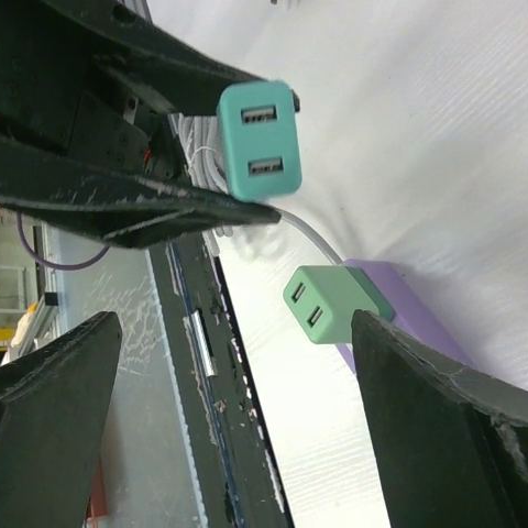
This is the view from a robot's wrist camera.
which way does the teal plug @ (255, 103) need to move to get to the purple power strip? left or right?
Right.
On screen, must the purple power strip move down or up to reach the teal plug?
Up.
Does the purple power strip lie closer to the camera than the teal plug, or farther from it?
Farther.
